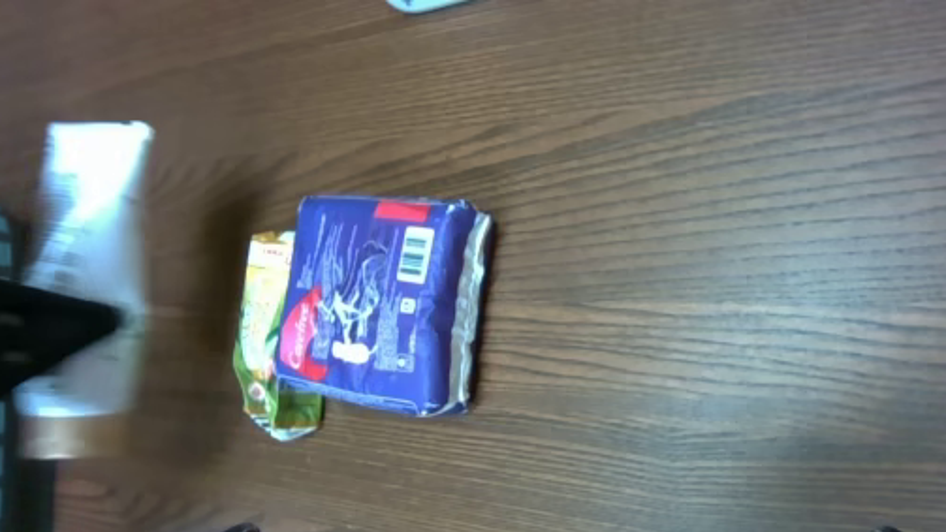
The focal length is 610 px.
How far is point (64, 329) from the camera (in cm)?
35.0
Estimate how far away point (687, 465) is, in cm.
35.3
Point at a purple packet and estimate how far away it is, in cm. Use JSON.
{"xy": [388, 269], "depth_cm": 36.5}
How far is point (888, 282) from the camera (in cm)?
32.0
